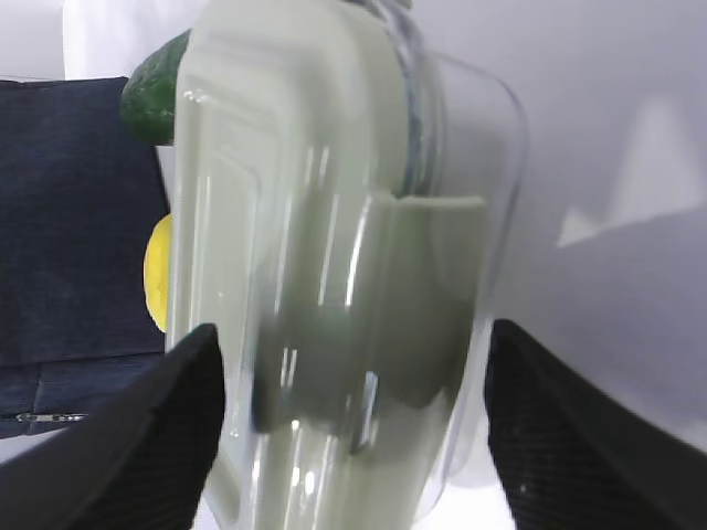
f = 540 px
**Question:** Which one is farther, camera-wise: the lunch box at 333,254 or the spot at 115,202?
**Answer:** spot at 115,202

**Question:** Determine whether the spot at 379,477 is positioned at a distance of less than 3 inches from the camera. (Y/N)
**Answer:** N.

**Question:** How far into the scene is the spot at 35,134, counting from the camera (inches)? A rough figure will do. Leave out the unit.
**Answer:** 14

**Question:** Would the spot at 67,108 be farther from the viewpoint than the spot at 584,74? (Y/N)
**Answer:** Y.

**Question:** Taking depth into account, what's the distance between the spot at 584,74 and the lunch box at 333,254 (inches)? A rough figure will do. Leave out the unit.
**Answer:** 3

**Question:** What is the true 3D distance from the spot at 572,346 to the spot at 115,202 (inches)? A rough figure will do. Leave out the unit.
**Answer:** 13

